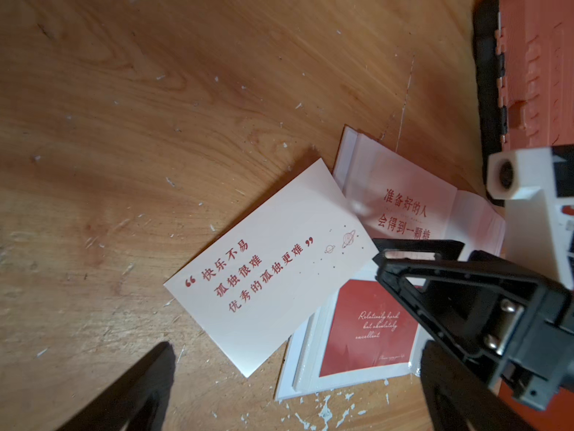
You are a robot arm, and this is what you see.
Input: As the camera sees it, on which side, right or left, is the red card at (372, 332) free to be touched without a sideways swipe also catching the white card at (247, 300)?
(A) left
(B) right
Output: B
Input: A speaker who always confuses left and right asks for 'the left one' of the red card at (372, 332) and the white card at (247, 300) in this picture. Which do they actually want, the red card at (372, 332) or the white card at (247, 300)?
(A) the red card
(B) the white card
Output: A
